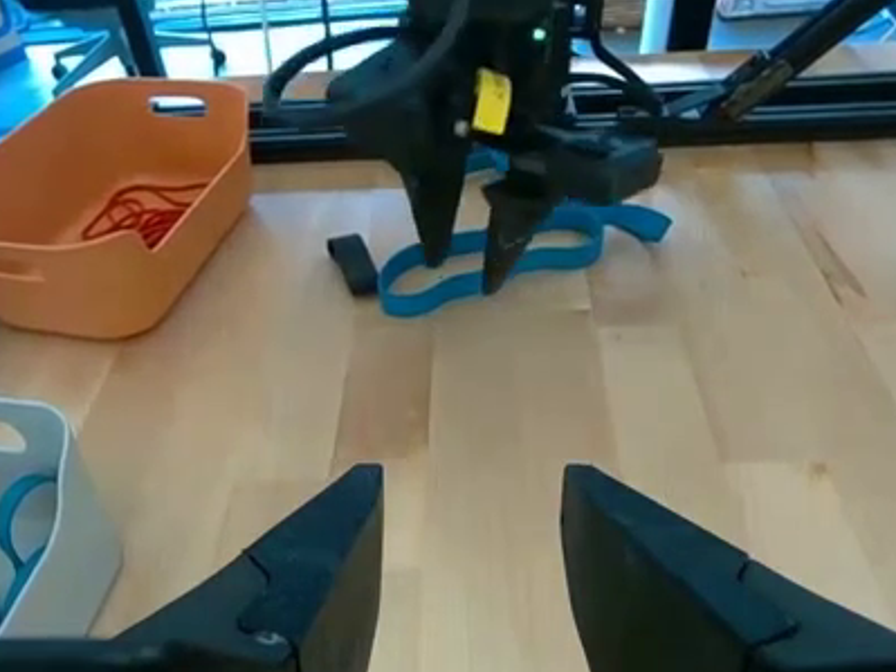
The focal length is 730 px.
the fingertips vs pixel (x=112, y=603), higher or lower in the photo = higher
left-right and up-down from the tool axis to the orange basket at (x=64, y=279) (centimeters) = left: 20, down: 3
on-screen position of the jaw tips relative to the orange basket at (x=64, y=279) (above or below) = below
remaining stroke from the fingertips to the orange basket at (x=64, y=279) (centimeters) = 29
